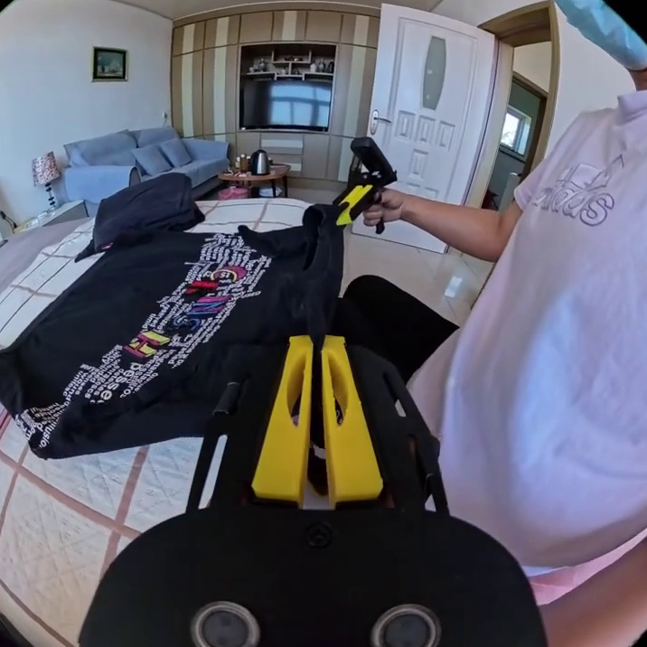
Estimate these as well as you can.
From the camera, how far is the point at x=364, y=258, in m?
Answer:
1.874 meters
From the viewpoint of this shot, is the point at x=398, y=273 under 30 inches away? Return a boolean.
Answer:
false
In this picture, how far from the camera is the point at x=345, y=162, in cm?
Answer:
302.7 centimeters
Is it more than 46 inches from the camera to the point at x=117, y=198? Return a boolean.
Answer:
false
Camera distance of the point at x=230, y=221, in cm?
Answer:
62.5 centimeters
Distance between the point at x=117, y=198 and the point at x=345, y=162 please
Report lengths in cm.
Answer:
316.0 centimeters
